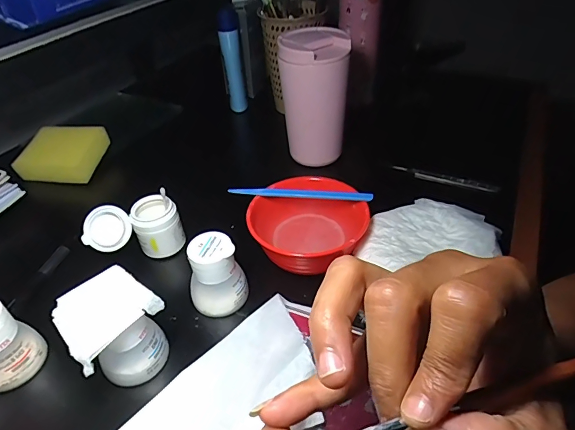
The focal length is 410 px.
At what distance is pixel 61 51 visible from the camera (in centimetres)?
65.8

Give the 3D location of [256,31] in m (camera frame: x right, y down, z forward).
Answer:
(-0.048, -0.286, 0.631)

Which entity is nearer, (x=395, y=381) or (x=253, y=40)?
(x=395, y=381)

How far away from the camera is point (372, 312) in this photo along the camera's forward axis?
0.155 meters

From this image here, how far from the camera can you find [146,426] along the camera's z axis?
0.917ft

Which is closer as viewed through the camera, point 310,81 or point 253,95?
point 310,81

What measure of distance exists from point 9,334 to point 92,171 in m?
0.262

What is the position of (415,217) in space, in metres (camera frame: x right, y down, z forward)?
(0.120, 0.003, 0.379)

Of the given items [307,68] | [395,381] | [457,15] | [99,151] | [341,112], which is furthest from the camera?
[457,15]

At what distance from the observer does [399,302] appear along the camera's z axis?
150 mm

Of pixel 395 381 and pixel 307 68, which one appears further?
pixel 307 68

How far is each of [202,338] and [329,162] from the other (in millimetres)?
273

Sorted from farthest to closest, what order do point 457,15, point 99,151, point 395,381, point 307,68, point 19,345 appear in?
point 457,15 > point 99,151 > point 307,68 > point 19,345 > point 395,381

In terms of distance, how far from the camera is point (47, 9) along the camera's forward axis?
1.295 ft

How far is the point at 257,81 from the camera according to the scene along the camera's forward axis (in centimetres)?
69.1

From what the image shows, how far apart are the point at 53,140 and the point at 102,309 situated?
33.1 centimetres

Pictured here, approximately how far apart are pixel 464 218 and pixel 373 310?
0.250 meters

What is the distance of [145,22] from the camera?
2.563ft

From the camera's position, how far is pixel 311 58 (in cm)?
42.3

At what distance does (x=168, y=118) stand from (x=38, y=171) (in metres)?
0.235

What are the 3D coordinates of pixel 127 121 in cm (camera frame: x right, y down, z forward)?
(-26.3, -15.4, 66.7)

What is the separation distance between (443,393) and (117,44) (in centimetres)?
79.0

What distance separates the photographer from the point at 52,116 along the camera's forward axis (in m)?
0.629
